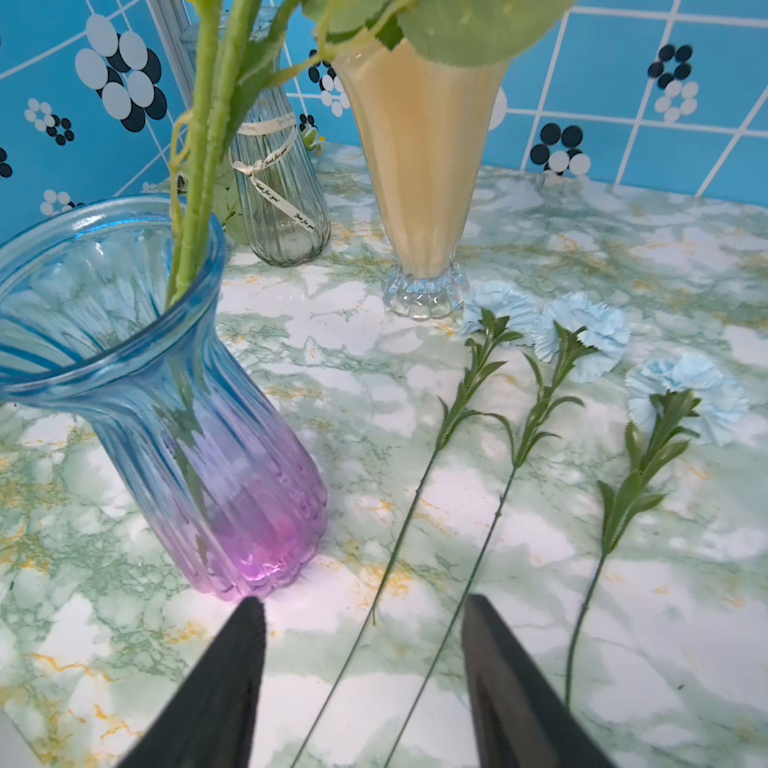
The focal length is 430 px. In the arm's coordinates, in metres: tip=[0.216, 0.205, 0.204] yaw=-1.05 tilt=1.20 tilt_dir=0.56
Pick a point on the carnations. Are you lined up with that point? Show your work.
Carnations: at (578, 333)
Spot straight below the gripper: (391, 725)
Gap right in the picture: about 0.163 m
Gap up in the picture: about 0.229 m
Picture right, in the arm's axes = (cos(yaw), sin(yaw)) = (cos(-1.05), sin(-1.05)) = (0.498, -0.867)
Picture up, in the arm's axes = (-sin(yaw), cos(yaw)) = (0.867, 0.498)
Move = gap right * picture right + gap up * picture up = 0.163 * (0.498, -0.867) + 0.229 * (0.867, 0.498) = (0.280, -0.027) m
Target = tip + move = (0.216, 0.205) + (0.280, -0.027) = (0.496, 0.178) m
Length of the move = sqrt(0.280^2 + (-0.027)^2) = 0.281 m
Lined up (within 0.02 m)? 0.281 >= 0.02, so no
